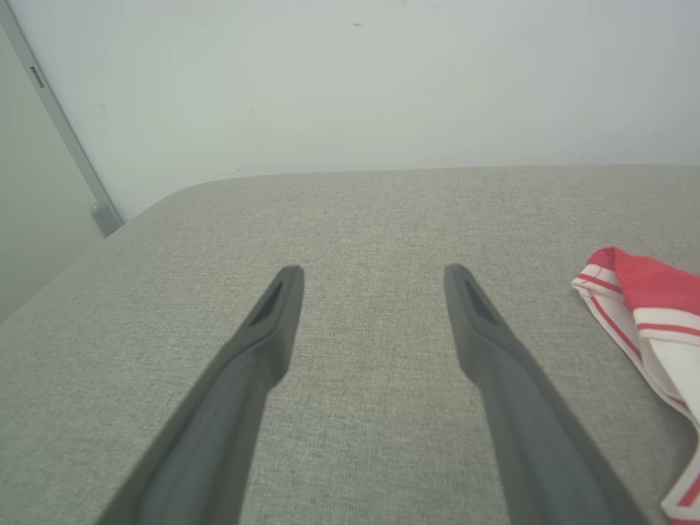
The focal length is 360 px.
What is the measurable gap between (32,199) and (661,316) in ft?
3.11

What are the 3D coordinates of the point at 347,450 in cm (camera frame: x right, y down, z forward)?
(-0.1, 9.6, 18.3)

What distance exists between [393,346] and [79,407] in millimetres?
199

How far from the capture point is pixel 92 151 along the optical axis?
0.79m

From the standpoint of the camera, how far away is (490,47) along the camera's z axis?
510 millimetres

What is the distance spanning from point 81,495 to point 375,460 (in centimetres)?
15.4

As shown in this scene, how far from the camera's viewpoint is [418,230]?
0.32 m

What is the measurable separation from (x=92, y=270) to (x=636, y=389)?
0.46 m

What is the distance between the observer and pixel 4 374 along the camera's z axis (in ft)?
0.90

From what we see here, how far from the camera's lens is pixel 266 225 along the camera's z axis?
1.229 feet

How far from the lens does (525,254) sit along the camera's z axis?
0.27 meters

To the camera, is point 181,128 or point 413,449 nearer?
point 413,449

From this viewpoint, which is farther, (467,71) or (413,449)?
(467,71)

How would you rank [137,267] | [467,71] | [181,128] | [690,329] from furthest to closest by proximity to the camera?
[181,128] → [467,71] → [137,267] → [690,329]

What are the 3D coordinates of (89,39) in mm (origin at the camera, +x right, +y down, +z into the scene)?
(-463, -398, 642)

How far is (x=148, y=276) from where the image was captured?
33.6cm

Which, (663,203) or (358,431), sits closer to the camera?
(358,431)

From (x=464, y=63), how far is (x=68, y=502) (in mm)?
644

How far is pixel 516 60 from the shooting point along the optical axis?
1.679ft

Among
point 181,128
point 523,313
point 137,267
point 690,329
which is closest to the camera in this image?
point 690,329

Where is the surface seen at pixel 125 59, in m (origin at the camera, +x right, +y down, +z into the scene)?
(-0.401, -0.365, 0.651)

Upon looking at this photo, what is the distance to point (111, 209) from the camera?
86.5cm

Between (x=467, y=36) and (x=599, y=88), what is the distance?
0.741 ft
